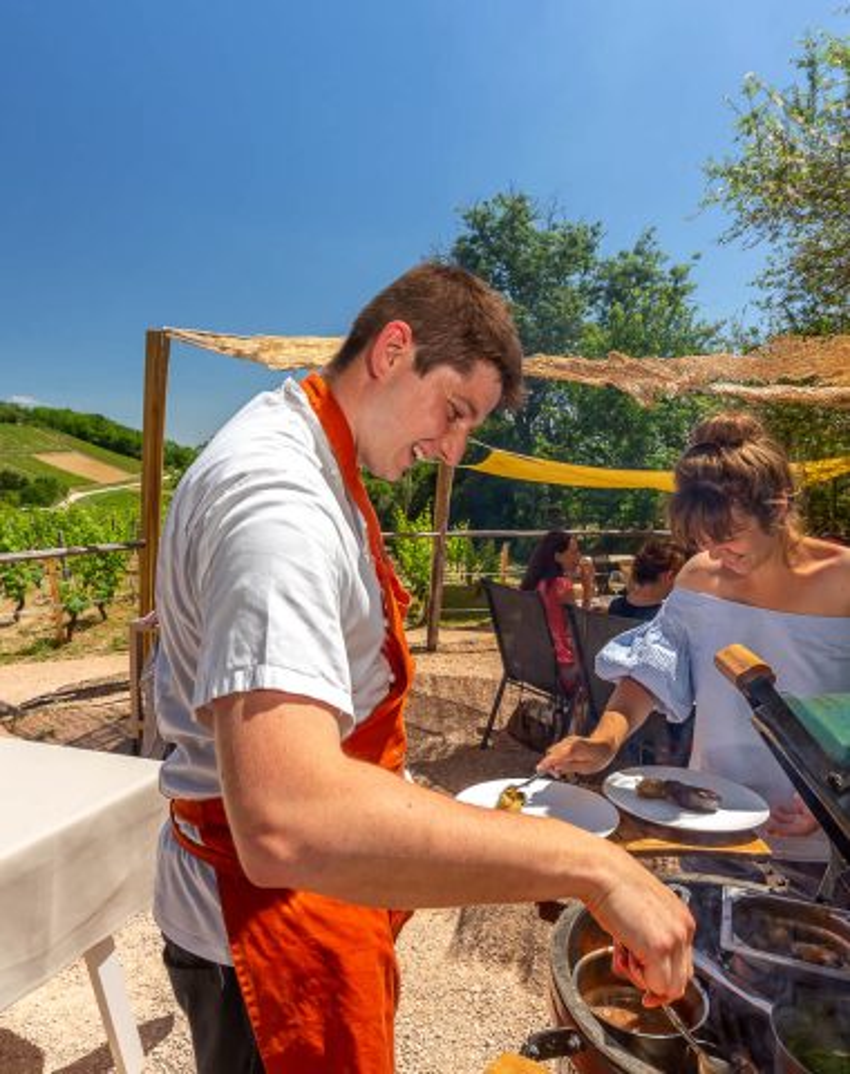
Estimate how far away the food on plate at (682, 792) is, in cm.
165.9
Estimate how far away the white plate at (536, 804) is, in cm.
166.9
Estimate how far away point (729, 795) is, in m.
1.65
